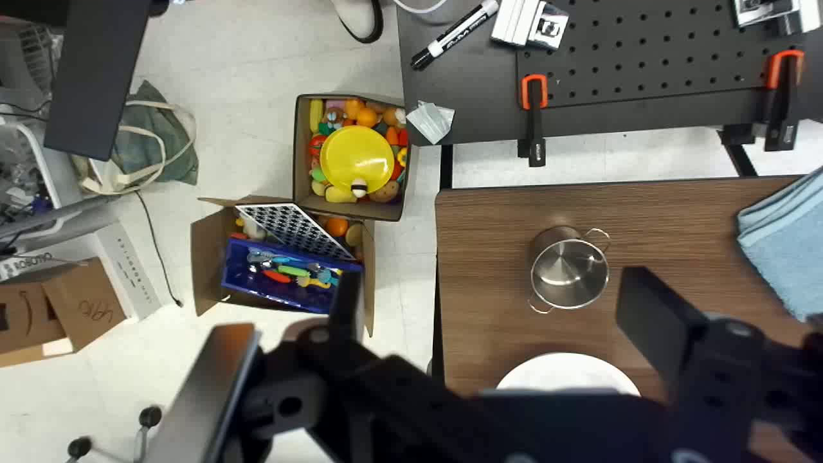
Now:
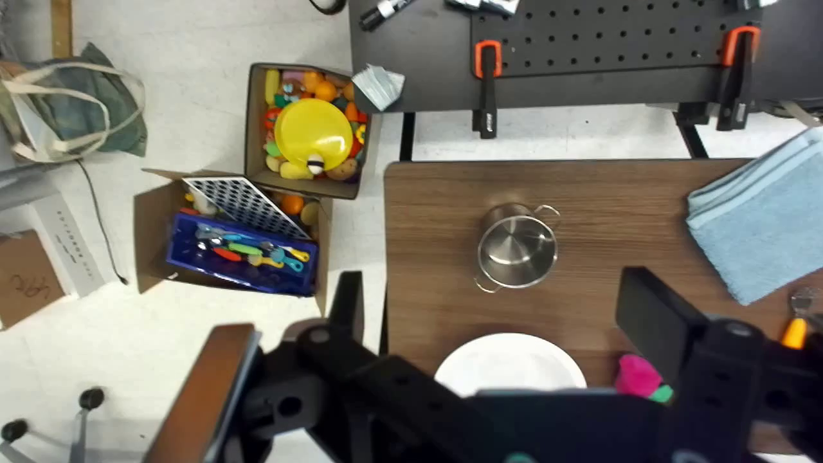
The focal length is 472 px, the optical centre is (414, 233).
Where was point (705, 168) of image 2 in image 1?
[754, 186]
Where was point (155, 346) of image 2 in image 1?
hidden
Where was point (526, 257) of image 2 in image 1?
[577, 278]
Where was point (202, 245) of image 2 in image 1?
[253, 269]
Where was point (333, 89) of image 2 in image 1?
[374, 115]
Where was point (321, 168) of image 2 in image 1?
[365, 191]
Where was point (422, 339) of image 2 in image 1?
[477, 359]
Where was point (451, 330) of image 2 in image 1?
[504, 349]
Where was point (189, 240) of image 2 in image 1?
[241, 263]
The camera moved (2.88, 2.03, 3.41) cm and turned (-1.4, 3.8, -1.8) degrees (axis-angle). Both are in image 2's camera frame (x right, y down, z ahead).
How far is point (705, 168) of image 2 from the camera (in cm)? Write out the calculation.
Same point in image 1: (754, 186)
Lens distortion: small
With the camera's turn undone = (754, 186) rotated by (1.4, -3.8, 1.8) degrees = (711, 186)
Shift in y = 186 - 168 = 18 px
Pixels from centre = 186 - 233 = -47 px
Depth = (focal length × move down - pixels from centre × move ahead) / shift = (472 × 2.03 - (-47) × 3.41) / 18 = (958.16 - (-160.27)) / 18 = 1118.43 / 18 = 62.1 cm
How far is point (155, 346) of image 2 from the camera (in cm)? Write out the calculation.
Same point in image 1: hidden, so can't triangulate
Estimated depth ≈ 186.6 cm
